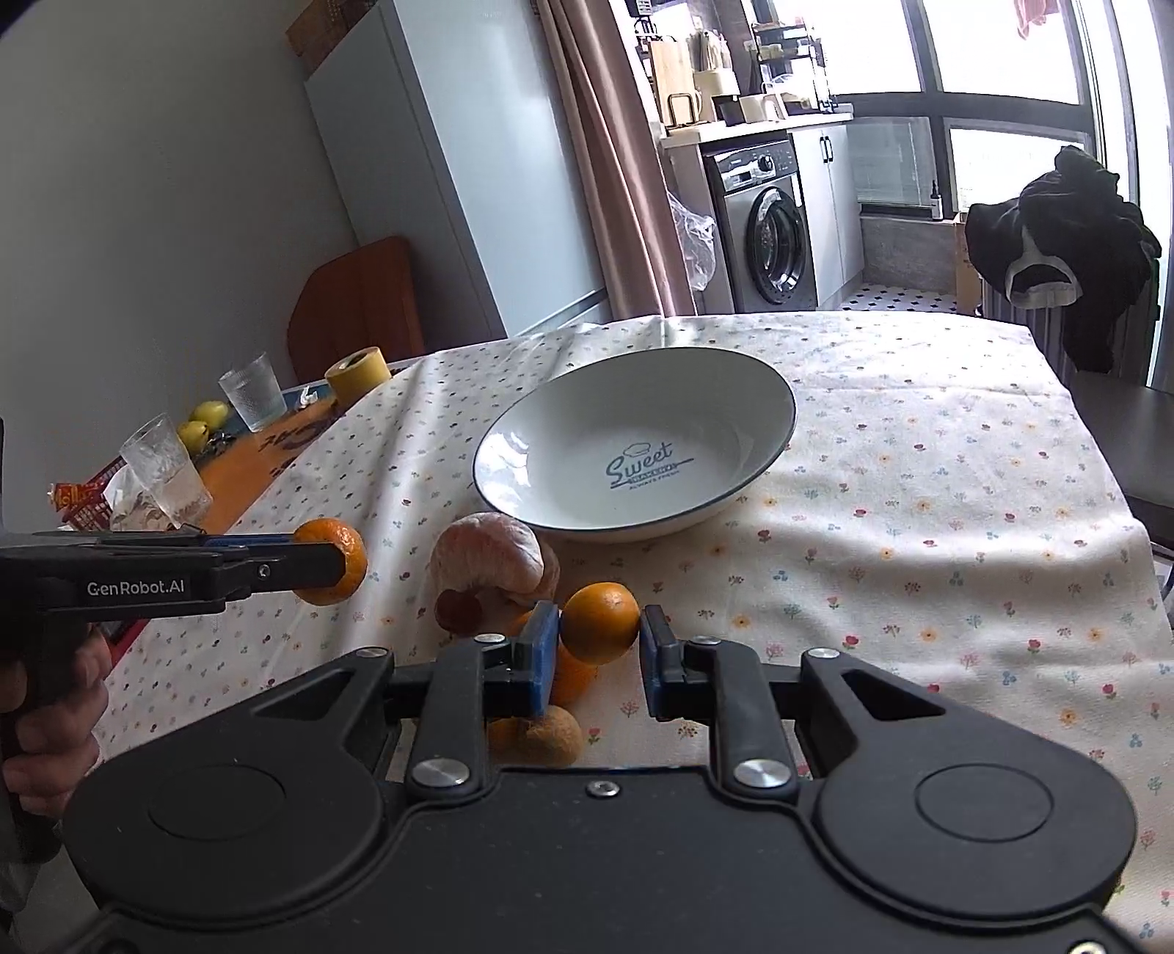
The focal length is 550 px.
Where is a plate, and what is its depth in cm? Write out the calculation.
Pixel: (749, 390)
Edges: (476, 488), (796, 404)
Size in pixels = √((796 − 476)² + (488 − 404)²) = 331 px
Real size ≈ 20.1 cm
Depth = focal length × real size / size in pixels = 550 × 20.1 / 331 = 33.4 cm
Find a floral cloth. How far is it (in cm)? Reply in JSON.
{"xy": [918, 478], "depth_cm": 28.5}
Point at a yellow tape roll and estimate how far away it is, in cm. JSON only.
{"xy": [358, 371], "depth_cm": 62.7}
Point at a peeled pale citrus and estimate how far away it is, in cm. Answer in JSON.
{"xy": [489, 555], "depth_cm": 27.4}
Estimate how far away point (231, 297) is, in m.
1.122
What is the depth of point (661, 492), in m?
0.334
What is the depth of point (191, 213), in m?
0.961
